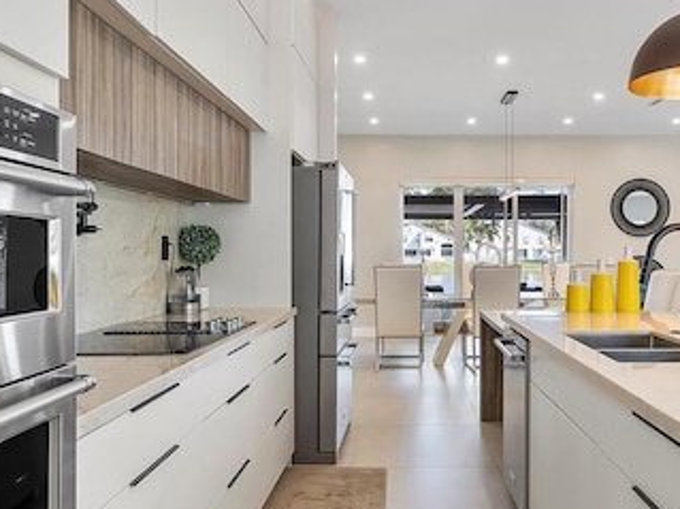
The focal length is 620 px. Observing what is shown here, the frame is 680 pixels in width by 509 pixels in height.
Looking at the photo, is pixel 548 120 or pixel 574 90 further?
pixel 548 120

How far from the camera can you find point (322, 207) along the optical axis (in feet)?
11.6

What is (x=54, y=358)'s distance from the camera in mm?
1192

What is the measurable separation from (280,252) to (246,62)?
39.5 inches

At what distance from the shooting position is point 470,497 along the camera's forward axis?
2.98m

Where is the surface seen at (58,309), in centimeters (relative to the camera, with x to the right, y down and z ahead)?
(-51, 10, 121)

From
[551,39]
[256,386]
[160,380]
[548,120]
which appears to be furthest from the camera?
[548,120]

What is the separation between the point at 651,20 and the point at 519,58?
118 cm

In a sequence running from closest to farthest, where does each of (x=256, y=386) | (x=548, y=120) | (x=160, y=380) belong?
(x=160, y=380)
(x=256, y=386)
(x=548, y=120)

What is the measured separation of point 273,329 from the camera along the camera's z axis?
2994mm

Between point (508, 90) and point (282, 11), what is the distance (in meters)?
3.43

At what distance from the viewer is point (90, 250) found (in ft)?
8.34

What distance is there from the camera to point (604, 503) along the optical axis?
1.51 m

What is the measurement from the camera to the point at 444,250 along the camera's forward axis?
9085mm

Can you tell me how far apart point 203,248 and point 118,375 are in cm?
176

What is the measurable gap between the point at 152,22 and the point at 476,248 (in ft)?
24.9

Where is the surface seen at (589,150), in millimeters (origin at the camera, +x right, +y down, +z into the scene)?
(3652, -1524, 8649)

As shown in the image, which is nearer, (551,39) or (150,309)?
(150,309)

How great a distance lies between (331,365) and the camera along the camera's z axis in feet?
11.7

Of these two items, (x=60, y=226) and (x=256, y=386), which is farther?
(x=256, y=386)

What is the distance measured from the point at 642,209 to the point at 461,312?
3.81m

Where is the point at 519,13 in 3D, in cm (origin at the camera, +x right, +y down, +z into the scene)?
(125, -167, 415)

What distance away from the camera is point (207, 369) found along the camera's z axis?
2.02 m
